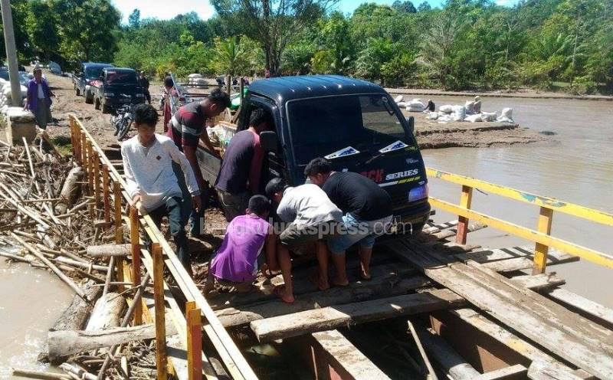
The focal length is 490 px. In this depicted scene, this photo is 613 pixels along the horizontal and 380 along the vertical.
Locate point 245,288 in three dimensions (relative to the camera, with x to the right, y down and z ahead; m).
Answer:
(-0.53, 0.85, 4.29)

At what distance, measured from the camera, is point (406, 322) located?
186 inches

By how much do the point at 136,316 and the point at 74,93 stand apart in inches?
979

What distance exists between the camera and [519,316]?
3965 mm

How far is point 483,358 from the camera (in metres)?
4.04

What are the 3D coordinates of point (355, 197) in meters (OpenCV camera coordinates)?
(0.43, 0.06, 4.39)

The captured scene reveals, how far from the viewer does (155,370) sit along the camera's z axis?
3.63 meters

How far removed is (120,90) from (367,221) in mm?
15329

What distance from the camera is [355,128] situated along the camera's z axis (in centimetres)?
519

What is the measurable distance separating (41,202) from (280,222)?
4050 millimetres

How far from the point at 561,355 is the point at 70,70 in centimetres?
4650

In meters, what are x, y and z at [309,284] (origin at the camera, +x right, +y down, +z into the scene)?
(0.03, 0.88, 4.59)

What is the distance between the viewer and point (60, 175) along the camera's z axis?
7941mm

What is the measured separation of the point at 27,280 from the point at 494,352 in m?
4.85

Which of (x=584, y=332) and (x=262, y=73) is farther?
(x=262, y=73)

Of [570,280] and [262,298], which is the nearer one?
[262,298]

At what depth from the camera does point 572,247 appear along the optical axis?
4.42m

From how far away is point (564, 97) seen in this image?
38125mm

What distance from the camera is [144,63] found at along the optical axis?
4988cm

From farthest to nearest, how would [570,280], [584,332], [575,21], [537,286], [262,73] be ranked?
[575,21], [262,73], [570,280], [537,286], [584,332]

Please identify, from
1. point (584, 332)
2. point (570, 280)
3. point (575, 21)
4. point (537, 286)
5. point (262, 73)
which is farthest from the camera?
point (575, 21)

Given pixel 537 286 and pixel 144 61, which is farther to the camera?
pixel 144 61

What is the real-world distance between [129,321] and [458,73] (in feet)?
137
